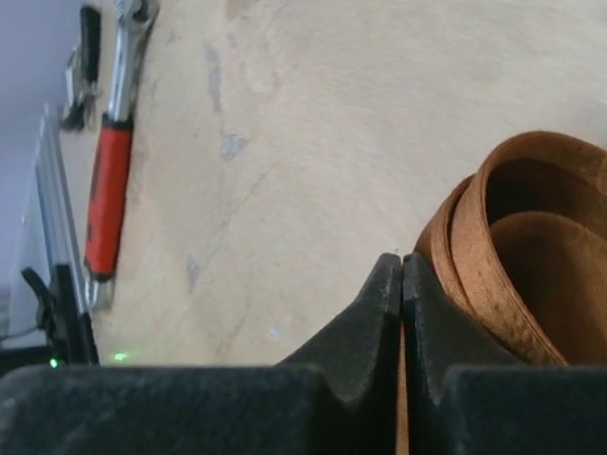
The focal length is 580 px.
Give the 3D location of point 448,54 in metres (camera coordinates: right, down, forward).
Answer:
(0.038, -0.045, 0.145)

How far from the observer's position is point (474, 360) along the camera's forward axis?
7.8cm

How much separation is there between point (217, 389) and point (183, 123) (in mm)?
289

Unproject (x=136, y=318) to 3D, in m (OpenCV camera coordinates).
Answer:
(-0.098, 0.054, 0.373)

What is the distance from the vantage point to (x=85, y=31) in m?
0.47

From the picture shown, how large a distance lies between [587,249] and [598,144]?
0.02m

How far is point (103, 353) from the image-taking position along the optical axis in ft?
1.44

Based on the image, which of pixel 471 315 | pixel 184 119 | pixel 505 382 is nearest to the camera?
pixel 505 382

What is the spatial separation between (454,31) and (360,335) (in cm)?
9.1

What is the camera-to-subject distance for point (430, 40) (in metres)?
0.15

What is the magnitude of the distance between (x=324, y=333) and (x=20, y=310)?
74.7cm

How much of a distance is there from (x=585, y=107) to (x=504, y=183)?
0.075ft

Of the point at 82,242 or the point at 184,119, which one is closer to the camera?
the point at 184,119

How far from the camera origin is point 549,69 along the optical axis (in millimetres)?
118

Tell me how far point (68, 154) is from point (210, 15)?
33.1cm

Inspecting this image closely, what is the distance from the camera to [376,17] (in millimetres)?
172

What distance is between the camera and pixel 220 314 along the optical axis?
267 mm

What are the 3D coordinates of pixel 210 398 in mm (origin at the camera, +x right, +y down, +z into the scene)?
(-5, 10, 35)

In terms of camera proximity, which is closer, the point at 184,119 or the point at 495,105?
the point at 495,105

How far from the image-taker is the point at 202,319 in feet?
0.94

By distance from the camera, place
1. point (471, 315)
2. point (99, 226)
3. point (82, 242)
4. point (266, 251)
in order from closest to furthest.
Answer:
point (471, 315) < point (266, 251) < point (99, 226) < point (82, 242)

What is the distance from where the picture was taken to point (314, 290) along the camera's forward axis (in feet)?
0.66
